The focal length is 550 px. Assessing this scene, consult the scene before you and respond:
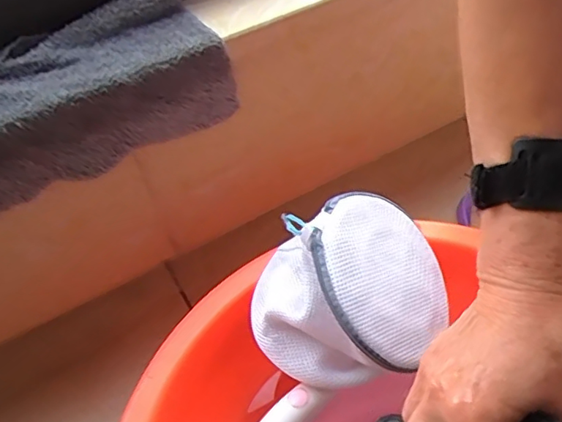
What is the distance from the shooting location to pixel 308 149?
742 mm

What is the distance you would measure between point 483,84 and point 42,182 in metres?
0.43

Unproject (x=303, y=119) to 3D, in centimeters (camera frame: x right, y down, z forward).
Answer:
(3.0, -11.5, 70.2)

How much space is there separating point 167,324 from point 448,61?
1.684ft

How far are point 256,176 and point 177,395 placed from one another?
1.024 feet

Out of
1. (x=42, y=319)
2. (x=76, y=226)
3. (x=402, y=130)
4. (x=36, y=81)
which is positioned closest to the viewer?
(x=36, y=81)

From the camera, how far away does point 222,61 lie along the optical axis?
0.56 m

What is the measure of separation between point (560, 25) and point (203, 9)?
15.40 inches

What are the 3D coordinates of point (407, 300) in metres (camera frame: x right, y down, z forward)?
(0.113, 0.080, 0.480)

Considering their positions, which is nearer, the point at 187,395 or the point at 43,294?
the point at 187,395

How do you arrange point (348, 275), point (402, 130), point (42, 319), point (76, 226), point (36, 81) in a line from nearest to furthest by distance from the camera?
point (348, 275) < point (36, 81) < point (76, 226) < point (42, 319) < point (402, 130)

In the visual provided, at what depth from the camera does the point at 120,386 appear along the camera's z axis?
2.193 feet

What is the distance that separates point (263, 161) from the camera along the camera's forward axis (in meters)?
0.72

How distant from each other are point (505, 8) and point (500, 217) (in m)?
0.10

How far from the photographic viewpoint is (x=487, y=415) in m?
0.26

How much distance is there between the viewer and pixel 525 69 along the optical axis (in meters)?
0.27

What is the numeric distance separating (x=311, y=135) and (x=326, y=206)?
25.9 centimetres

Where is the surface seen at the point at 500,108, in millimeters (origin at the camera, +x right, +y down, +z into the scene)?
(113, -52, 278)

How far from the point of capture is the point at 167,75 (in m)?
0.54

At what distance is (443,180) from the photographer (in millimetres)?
798

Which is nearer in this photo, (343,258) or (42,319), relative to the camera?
(343,258)

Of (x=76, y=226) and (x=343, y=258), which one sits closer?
(x=343, y=258)

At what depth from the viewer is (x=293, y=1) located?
1.895 feet
